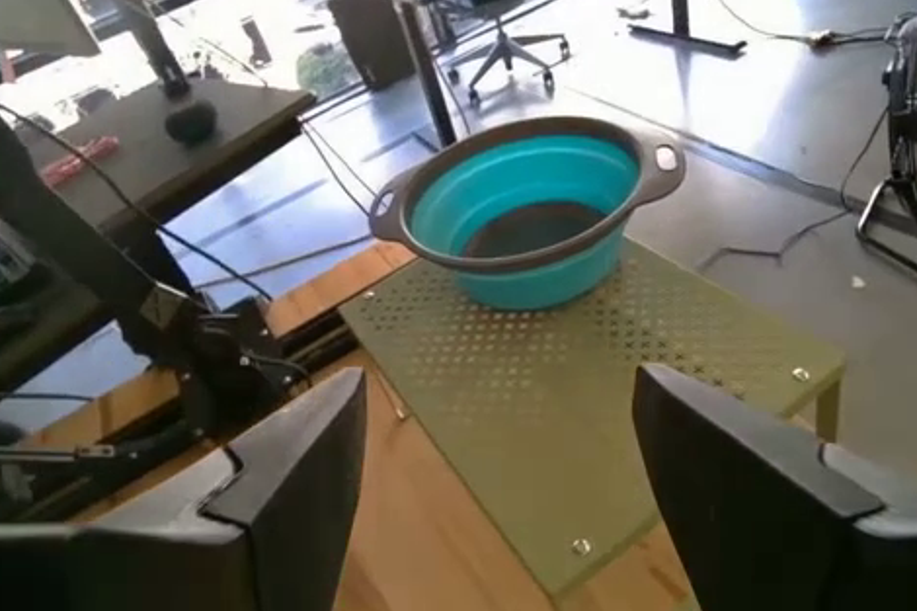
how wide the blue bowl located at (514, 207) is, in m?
0.199 m.

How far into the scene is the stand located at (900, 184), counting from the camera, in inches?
62.5 in.

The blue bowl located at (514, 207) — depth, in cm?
57.9 cm.

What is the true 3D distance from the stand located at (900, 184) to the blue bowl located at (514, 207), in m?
1.493 m.

